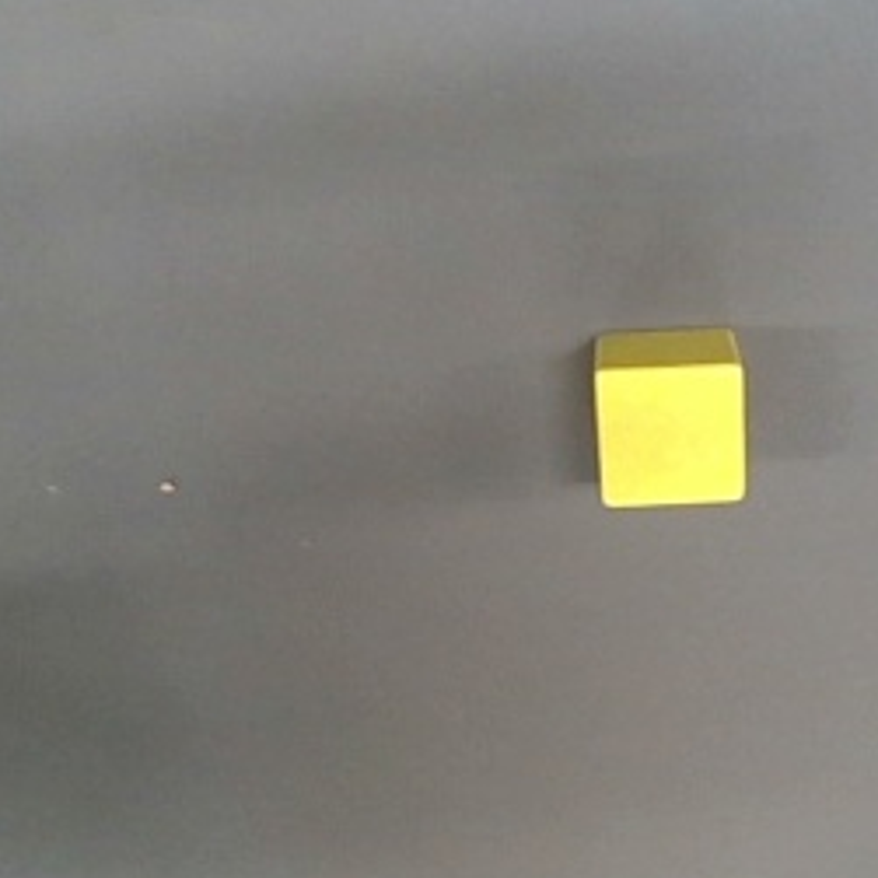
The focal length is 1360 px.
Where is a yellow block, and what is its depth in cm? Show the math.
Location: (666, 386)
Endpoints: (666, 330), (674, 505)
Apparent size = √((674 - 666)² + (505 - 330)²) = 175 px
Real size ≈ 6.2 cm
Distance from the camera = focal length × real size / apparent size = 1360 × 6.2 / 175 = 48.2 cm
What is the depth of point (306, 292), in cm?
49.2
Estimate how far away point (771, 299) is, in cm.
48.9
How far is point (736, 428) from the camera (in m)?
0.456
